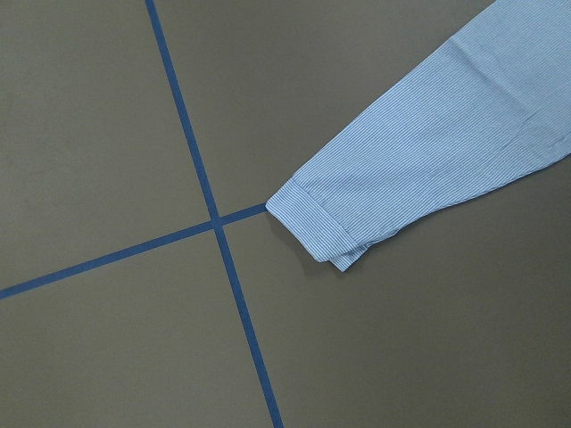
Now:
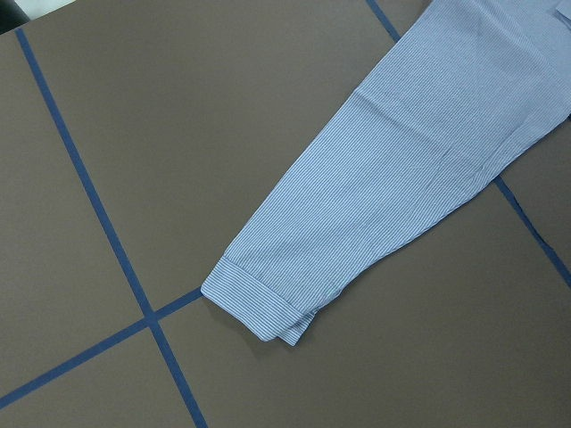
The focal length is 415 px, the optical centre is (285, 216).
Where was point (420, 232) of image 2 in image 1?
[487, 190]
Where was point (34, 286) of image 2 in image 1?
[117, 174]
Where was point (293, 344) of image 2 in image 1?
[342, 270]
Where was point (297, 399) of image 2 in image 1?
[337, 319]
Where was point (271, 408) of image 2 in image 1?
[312, 323]
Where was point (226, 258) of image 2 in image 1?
[293, 180]
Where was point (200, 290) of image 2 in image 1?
[265, 205]
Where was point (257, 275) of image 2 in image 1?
[320, 202]
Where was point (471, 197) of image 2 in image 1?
[546, 165]
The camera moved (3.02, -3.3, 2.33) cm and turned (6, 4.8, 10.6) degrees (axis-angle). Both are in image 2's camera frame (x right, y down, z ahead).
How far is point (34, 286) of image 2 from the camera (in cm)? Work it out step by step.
Match in image 1: (117, 174)
Lens distortion: small
Corrected for the turn = (117, 174) rotated by (-6, -4.8, -10.6) degrees = (74, 253)
Shift in x = 74 - 34 = 40 px
Pixels from centre = 74 - 285 = -211 px
Depth = (focal length * move right - pixels from centre * move ahead) / shift = (415 * 3.02 - (-211) * 2.33) / 40 = (1253.3 - (-491.63)) / 40 = 1744.93 / 40 = 43.6 cm
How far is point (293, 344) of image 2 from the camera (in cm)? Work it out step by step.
Match in image 1: (342, 270)
Lens distortion: small
Corrected for the turn = (342, 270) rotated by (-6, -4.8, -10.6) degrees = (321, 306)
Shift in y = 306 - 344 = -38 px
Pixels from centre = 306 - 216 = 90 px
Depth = (focal length * move down - pixels from centre * move ahead) / shift = (415 * (-3.3) - 90 * 2.33) / (-38) = (-1369.5 - 209.7) / (-38) = -1579.2 / (-38) = 41.6 cm
